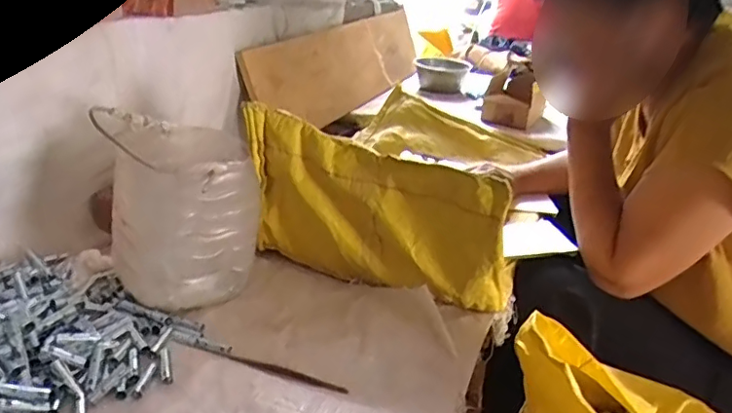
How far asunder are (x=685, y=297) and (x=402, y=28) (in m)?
0.93

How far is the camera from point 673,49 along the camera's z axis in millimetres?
530

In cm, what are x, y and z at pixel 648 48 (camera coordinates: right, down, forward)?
(29.6, -16.5, 57.4)

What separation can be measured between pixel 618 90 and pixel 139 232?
66.0 cm

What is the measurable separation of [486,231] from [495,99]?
588 millimetres

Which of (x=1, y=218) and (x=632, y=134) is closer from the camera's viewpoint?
(x=1, y=218)

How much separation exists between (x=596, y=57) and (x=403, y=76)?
2.136 feet

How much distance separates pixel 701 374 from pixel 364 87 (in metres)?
0.82

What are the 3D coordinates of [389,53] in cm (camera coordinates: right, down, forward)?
(5.8, -37.1, 132.7)

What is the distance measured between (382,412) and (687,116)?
0.55m

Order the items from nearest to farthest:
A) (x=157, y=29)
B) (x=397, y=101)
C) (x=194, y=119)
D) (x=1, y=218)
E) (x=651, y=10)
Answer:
1. (x=651, y=10)
2. (x=1, y=218)
3. (x=157, y=29)
4. (x=194, y=119)
5. (x=397, y=101)

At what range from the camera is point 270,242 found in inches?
28.34

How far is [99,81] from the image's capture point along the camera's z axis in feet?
2.18

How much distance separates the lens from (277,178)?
0.66 meters

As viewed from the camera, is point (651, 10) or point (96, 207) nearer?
point (651, 10)

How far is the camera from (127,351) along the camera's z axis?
1.736ft

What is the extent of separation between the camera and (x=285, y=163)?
641 millimetres

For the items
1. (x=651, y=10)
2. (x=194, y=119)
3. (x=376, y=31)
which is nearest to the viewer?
(x=651, y=10)

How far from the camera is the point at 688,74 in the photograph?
22.84 inches

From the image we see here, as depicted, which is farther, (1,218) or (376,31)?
(376,31)

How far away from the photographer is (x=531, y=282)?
73.2 centimetres

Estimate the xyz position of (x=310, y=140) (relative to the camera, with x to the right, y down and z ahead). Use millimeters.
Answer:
(-64, -75, 626)

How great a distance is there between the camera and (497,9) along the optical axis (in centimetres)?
208.4
